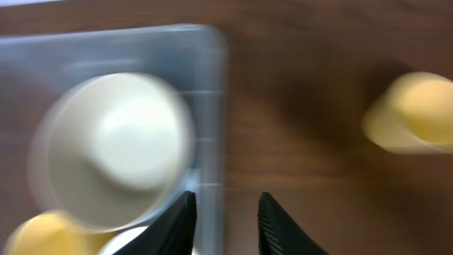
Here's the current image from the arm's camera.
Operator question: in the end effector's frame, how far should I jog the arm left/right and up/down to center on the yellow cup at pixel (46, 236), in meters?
Left: 0.191 m; down: 0.136 m.
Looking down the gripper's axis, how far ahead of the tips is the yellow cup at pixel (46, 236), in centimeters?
9.9 cm.
